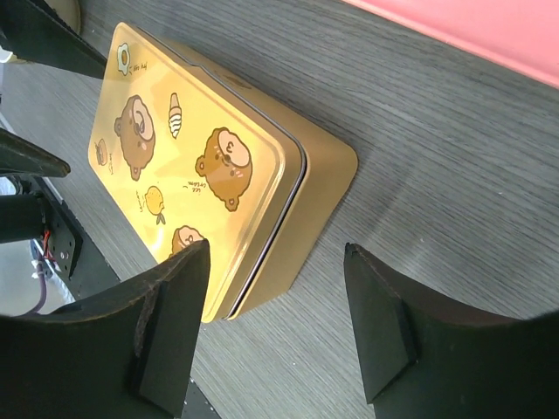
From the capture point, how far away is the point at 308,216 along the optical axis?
0.181m

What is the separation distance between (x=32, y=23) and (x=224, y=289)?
0.220 metres

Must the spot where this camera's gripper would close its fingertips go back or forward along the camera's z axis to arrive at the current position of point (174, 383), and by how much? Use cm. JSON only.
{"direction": "back", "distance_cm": 4.6}

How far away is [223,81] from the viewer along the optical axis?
0.190m

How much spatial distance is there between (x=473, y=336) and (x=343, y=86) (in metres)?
0.169

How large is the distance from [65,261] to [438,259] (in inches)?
17.97

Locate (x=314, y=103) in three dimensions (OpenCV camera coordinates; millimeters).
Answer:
(21, -64, 206)

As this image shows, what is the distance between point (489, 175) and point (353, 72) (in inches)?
3.50

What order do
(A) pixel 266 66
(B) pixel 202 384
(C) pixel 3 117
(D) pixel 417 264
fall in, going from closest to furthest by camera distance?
(D) pixel 417 264 < (A) pixel 266 66 < (B) pixel 202 384 < (C) pixel 3 117

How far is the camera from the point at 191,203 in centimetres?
18.9

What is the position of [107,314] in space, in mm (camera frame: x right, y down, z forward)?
(-34, 21, 68)

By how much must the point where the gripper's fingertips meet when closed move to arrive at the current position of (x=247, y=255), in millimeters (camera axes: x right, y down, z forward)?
(-14, 5, 19)

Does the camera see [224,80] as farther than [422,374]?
Yes

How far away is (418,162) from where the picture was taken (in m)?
0.174

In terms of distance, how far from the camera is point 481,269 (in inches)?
6.33

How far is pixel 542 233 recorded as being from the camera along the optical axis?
0.145 meters

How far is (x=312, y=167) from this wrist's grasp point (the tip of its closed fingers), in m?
0.041

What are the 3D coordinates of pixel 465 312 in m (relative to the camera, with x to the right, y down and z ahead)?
(0.040, 0.022, 0.074)

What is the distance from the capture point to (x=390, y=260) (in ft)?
0.616

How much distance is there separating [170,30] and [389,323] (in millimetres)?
288

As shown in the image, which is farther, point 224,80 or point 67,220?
point 67,220

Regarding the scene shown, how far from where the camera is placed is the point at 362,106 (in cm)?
18.8

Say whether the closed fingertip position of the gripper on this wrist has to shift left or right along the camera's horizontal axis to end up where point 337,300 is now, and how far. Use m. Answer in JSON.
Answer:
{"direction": "right", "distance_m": 0.038}

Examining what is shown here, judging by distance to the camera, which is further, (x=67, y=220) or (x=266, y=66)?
(x=67, y=220)

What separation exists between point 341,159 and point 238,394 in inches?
8.40

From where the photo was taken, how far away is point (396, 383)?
0.082m

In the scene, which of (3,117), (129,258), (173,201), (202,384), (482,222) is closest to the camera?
(482,222)
